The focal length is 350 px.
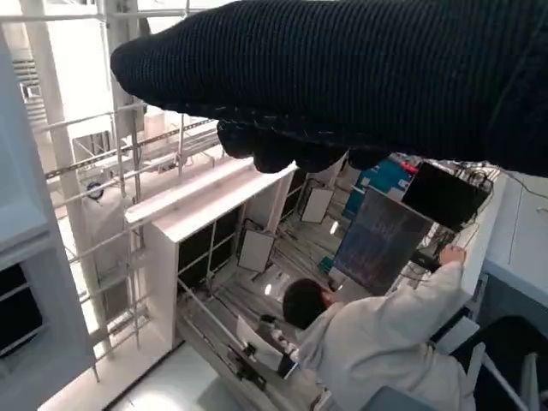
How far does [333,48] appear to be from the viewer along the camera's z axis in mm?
63

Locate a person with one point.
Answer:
(377, 338)

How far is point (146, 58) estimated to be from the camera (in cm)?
8.2

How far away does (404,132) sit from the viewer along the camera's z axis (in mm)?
63

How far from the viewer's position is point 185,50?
76 mm

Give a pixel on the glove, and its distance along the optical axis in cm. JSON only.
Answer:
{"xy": [360, 77], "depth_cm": 6.2}

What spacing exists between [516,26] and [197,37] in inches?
2.29

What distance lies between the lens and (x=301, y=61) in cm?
6.5

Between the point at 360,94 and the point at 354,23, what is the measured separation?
1.2 centimetres

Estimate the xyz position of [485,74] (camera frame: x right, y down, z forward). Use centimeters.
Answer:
(3.3, -2.0, 5.3)

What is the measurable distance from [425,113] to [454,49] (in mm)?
10

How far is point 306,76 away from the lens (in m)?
0.066

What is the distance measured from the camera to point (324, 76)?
65 millimetres

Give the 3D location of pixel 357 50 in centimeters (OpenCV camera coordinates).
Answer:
(1.5, -2.7, 6.1)

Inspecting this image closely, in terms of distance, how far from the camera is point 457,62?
55 millimetres
